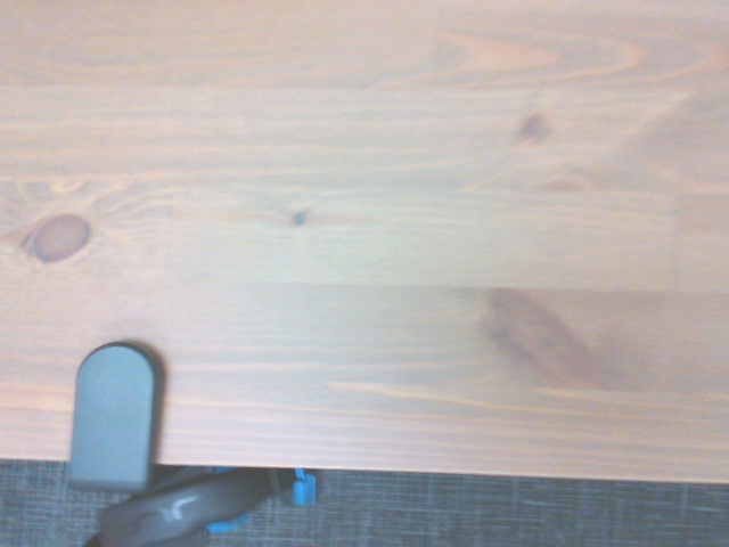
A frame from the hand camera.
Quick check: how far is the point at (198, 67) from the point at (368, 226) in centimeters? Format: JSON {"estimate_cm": 10.7}
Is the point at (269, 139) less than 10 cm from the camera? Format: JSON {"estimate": false}
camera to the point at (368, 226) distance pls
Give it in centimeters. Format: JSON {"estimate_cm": 30.9}
